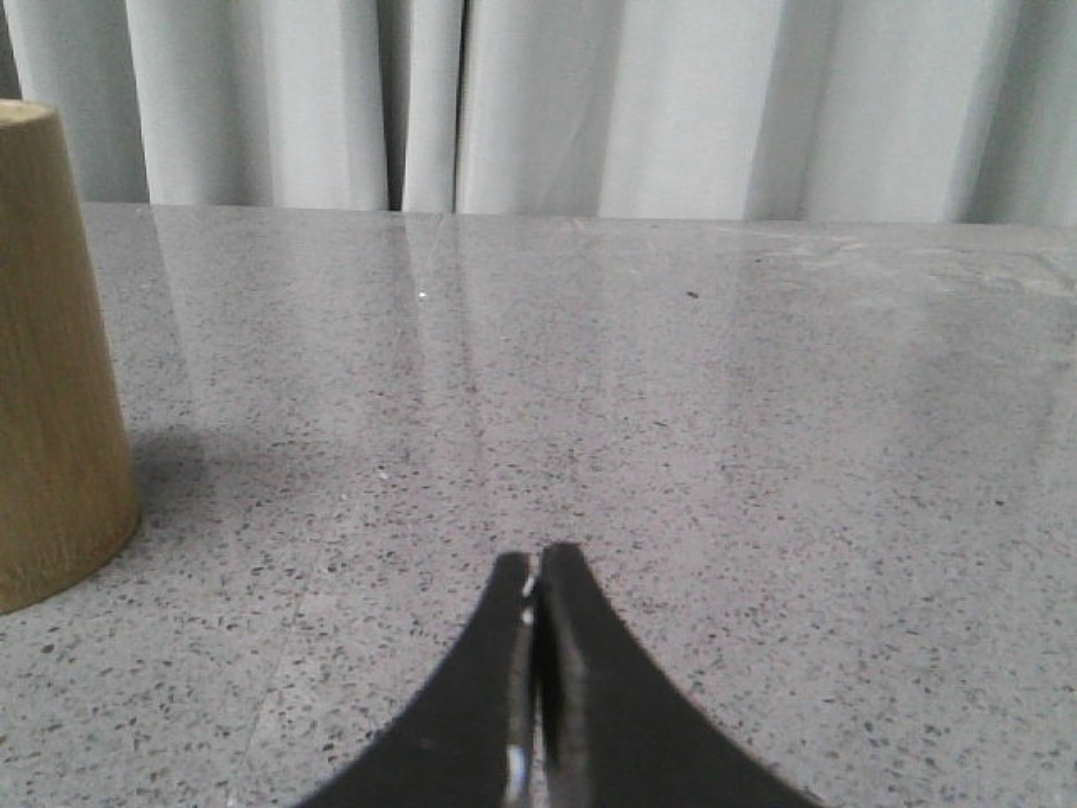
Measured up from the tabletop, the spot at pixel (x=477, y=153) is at 46mm.
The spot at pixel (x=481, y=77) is 101mm above the tabletop.
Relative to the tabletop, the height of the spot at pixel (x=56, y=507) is 27mm.
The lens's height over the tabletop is 161mm.
